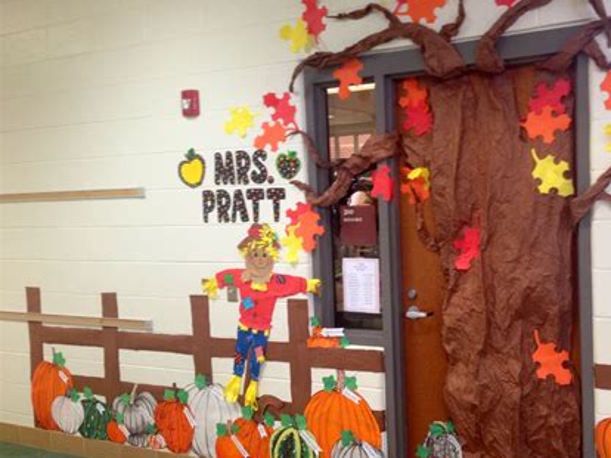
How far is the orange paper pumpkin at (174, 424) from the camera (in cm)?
389.1
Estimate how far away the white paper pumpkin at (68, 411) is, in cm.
429.7
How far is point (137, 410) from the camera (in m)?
4.043
